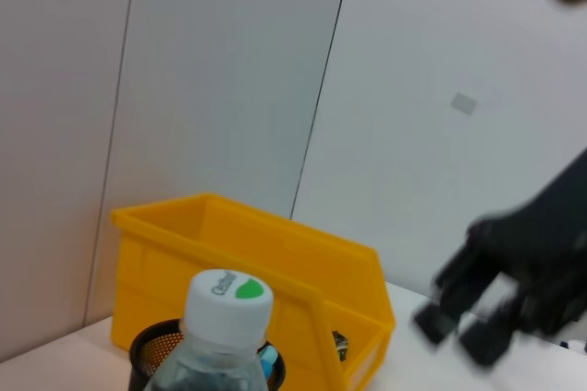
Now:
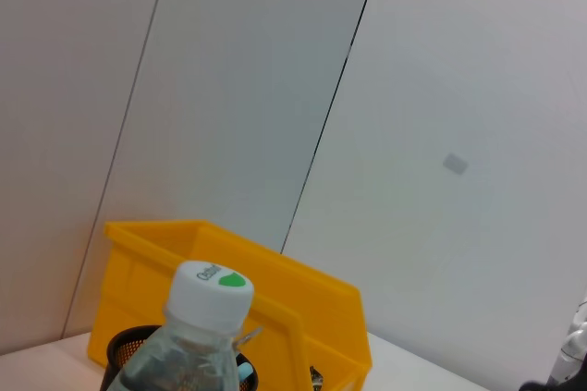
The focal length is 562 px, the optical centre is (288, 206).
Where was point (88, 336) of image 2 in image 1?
[110, 320]
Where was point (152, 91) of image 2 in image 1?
[142, 66]
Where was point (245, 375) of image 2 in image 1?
[271, 362]
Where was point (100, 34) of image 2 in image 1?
[79, 15]
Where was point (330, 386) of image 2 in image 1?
[356, 352]
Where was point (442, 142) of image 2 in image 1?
[448, 82]
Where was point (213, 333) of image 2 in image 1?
[235, 347]
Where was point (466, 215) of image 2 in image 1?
[478, 156]
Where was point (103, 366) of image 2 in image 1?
[128, 351]
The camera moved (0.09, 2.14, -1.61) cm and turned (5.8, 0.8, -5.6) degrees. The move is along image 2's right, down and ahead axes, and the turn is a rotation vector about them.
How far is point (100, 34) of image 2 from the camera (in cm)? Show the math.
In image 1: (79, 15)
Lens distortion: small
Corrected for the turn = (79, 15) rotated by (-5.8, -0.8, 5.6) degrees = (93, 57)
Parallax in y = 57 - 34 = 23 px
Pixels from centre = 57 - 206 = -149 px
Depth = (focal length * move down - pixels from centre * move ahead) / parallax = (562 * 2.14 - (-149) * (-1.61)) / 23 = (1202.68 - 239.89) / 23 = 962.79 / 23 = 41.9 cm
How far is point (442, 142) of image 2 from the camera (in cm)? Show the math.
In image 1: (448, 82)
Lens distortion: small
Corrected for the turn = (448, 82) rotated by (-5.8, -0.8, 5.6) degrees = (446, 156)
Parallax in y = 156 - 142 = 14 px
Pixels from centre = 156 - 206 = -50 px
Depth = (focal length * move down - pixels from centre * move ahead) / parallax = (562 * 2.14 - (-50) * (-1.61)) / 14 = (1202.68 - 80.5) / 14 = 1122.18 / 14 = 80.2 cm
